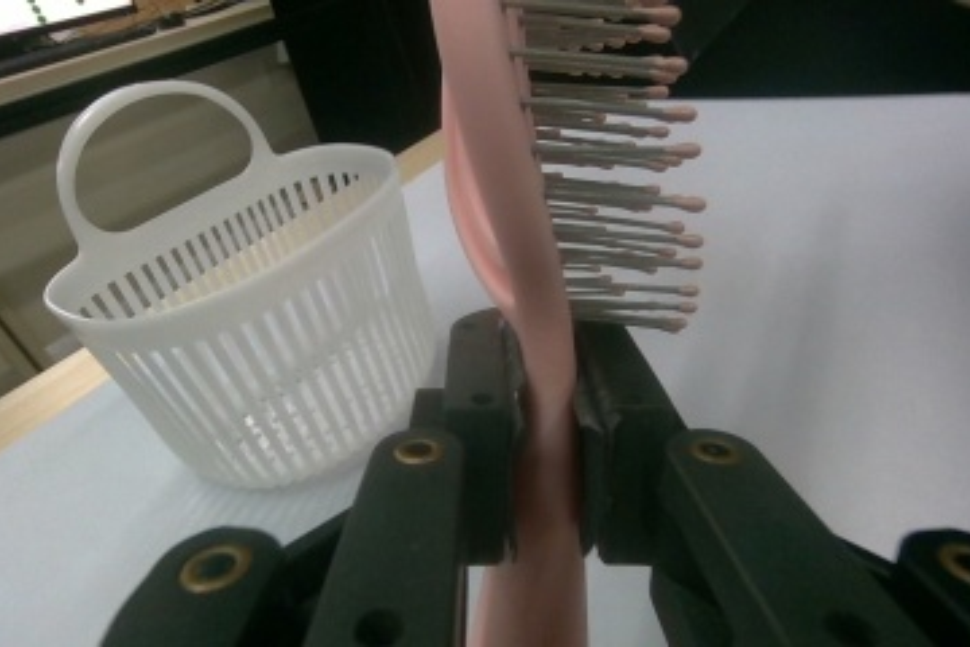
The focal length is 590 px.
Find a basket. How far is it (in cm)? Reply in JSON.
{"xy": [243, 308], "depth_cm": 17.9}
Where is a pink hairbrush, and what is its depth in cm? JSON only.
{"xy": [545, 260], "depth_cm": 8.1}
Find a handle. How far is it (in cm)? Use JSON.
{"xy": [92, 235], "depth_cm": 21.4}
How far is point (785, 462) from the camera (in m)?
0.20
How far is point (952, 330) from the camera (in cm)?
23.8
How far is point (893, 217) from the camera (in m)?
0.31
